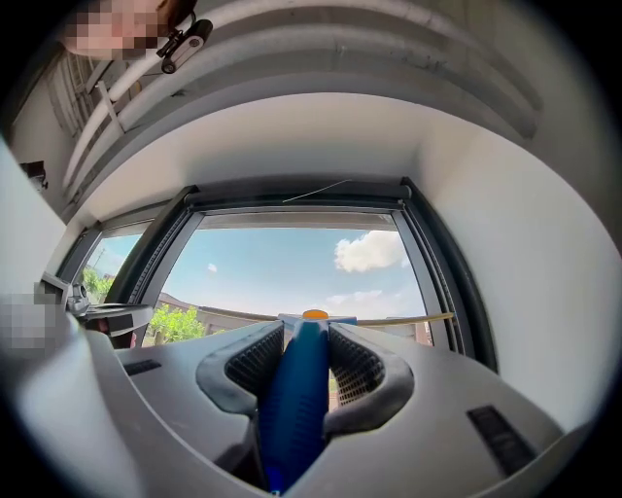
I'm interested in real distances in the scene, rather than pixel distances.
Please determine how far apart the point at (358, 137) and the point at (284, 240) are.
417 mm
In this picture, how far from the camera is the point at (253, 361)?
63 mm
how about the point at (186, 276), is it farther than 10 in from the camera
yes
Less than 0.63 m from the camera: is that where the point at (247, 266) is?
yes
